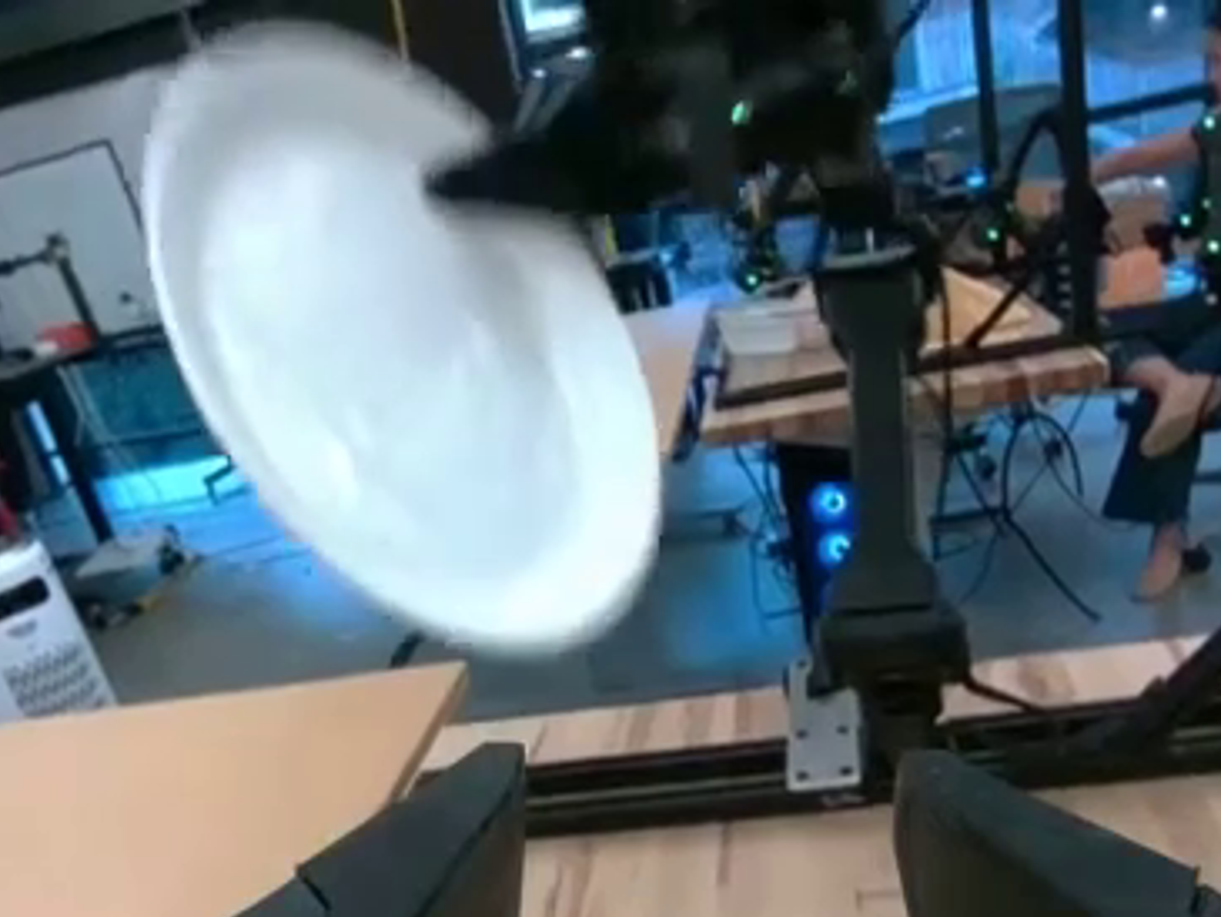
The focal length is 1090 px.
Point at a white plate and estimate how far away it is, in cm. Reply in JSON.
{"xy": [393, 329], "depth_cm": 41.8}
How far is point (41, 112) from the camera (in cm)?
437.0
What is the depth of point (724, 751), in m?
0.821
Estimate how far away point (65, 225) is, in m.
4.173
